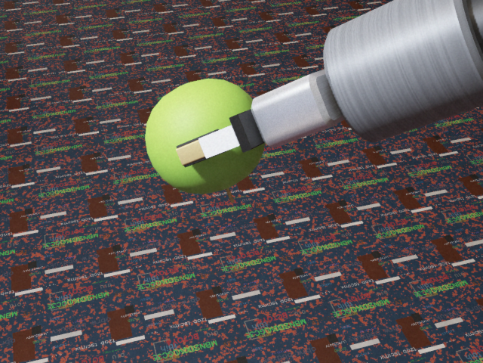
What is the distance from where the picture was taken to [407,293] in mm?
1658

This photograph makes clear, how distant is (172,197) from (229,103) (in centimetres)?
159.3

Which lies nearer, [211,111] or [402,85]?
[402,85]

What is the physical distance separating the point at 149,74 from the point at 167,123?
2.224 meters

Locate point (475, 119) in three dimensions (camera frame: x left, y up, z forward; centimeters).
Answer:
(-84.0, 22.1, 229.8)

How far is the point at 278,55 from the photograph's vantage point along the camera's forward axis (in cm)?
267.1

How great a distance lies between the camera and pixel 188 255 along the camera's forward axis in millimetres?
1758

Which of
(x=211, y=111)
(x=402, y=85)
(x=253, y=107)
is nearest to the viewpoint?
(x=402, y=85)

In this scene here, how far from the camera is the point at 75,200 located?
193.7 centimetres

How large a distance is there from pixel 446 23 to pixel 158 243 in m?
1.562

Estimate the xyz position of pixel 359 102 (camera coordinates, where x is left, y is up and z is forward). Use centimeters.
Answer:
(-5.9, 3.9, 31.8)

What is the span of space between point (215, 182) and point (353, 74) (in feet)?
0.368

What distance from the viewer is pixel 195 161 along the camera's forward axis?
1.187ft

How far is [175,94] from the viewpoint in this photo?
38.4 cm

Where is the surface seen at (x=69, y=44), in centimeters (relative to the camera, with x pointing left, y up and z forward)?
(73.8, 58.3, 273.5)

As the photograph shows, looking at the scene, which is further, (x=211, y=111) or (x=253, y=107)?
(x=211, y=111)

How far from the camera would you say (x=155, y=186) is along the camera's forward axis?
199.3cm

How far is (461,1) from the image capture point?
29.0 centimetres

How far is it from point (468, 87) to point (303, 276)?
4.714ft

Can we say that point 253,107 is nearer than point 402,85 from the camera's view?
No

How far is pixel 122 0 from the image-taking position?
10.184 feet

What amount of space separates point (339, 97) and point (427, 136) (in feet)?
6.522

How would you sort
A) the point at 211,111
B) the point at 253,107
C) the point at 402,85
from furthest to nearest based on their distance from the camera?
the point at 211,111 → the point at 253,107 → the point at 402,85
